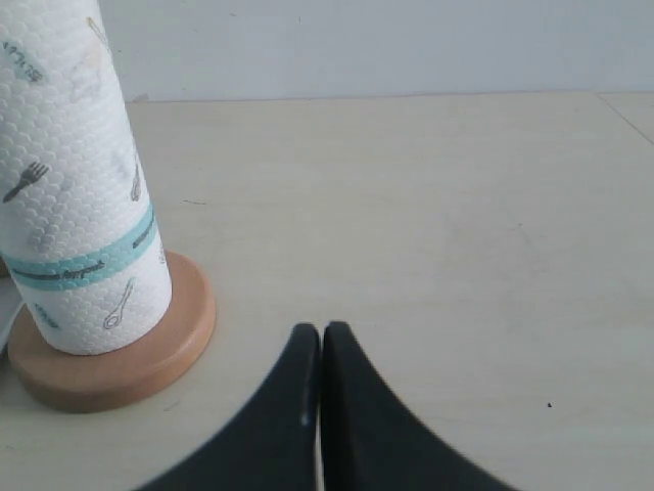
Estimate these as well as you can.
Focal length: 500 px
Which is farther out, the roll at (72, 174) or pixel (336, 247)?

pixel (336, 247)

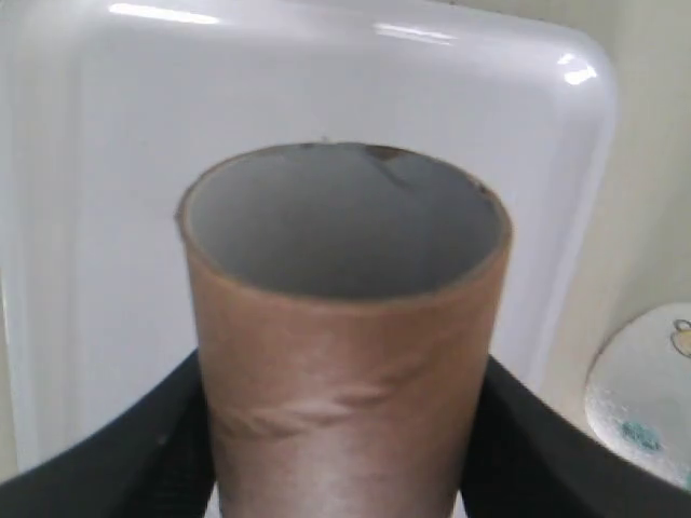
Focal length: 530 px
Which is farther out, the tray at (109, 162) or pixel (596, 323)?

pixel (596, 323)

